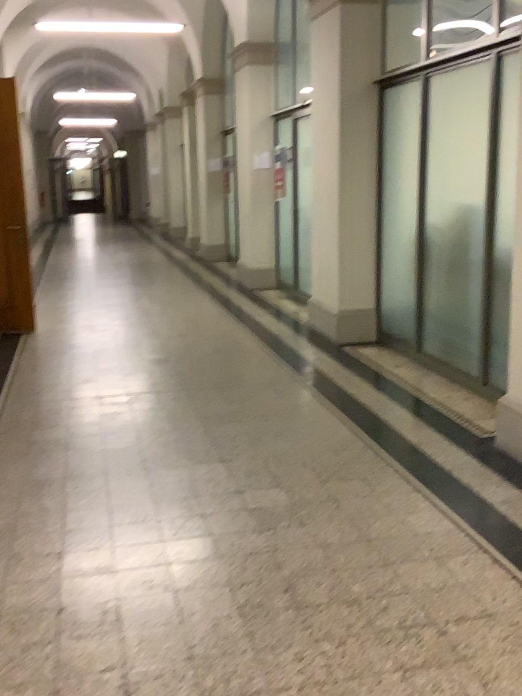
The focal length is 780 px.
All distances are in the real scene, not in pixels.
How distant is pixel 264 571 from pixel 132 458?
4.36 ft

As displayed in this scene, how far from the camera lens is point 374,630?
259 centimetres

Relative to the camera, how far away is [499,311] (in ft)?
13.4

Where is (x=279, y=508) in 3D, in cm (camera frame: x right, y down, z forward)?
(8, 71, 350)

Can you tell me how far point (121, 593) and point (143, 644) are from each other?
0.33 m

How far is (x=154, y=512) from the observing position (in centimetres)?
345

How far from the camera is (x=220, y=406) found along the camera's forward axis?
4.88 metres

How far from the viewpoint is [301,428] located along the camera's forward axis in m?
4.53

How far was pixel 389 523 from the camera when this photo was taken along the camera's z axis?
3.35 m

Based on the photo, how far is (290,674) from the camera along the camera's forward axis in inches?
93.0

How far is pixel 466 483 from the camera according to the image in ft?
12.2

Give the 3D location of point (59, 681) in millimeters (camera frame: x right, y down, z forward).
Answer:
(-595, 981, 2335)

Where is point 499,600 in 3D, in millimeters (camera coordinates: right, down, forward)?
(820, 868, 2747)

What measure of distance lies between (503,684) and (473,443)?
2066mm

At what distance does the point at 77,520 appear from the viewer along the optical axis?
11.1 ft
